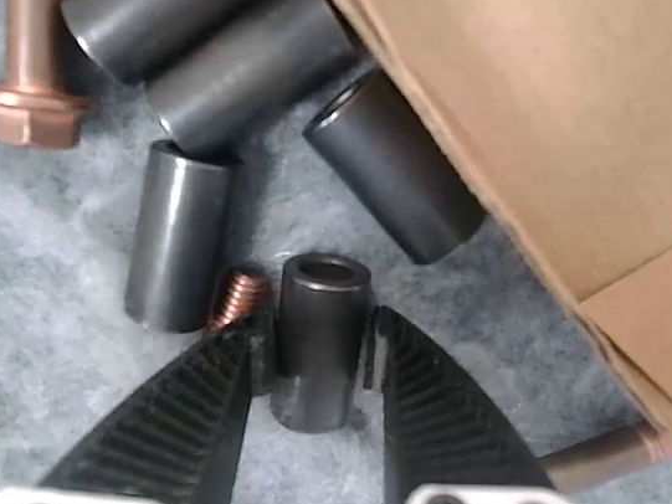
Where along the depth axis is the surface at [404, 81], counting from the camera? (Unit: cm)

7.1 cm

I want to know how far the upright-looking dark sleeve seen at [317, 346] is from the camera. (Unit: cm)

11.2 cm

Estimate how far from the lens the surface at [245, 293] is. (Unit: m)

0.118 m

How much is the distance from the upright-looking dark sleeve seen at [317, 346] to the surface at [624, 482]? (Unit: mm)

94 mm

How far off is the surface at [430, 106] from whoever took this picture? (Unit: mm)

72 mm

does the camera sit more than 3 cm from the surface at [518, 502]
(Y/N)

Y

